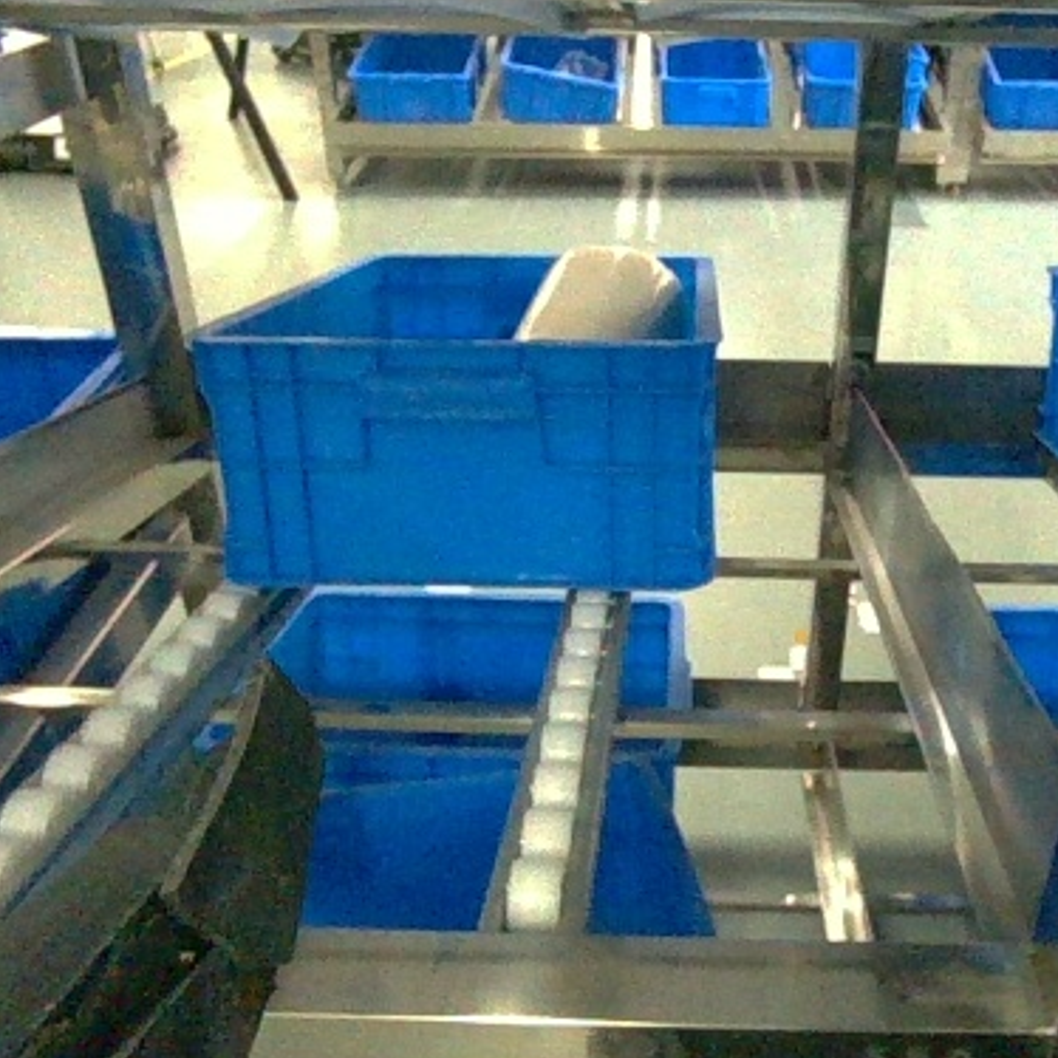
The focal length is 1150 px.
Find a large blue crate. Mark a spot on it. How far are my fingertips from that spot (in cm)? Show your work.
Where the fingertips would meet: pixel (798, 732), depth ≈ 10.0 cm
Large blue crate: pixel (403, 448), depth ≈ 70.3 cm
Ahead = object depth - fingertip depth = 70.3 - 10.0 = 60.3 cm
Right of the fingertips ≈ -19.1 cm
Down from the fingertips ≈ -3.8 cm
Total distance = sqrt(ahead^2 + right^2 + down^2) = sqrt(60.3^2 + (-19.1)^2 + (-3.8)^2) = 63.4 cm
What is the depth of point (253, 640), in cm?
72.7
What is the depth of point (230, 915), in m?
0.085
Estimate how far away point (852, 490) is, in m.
1.036
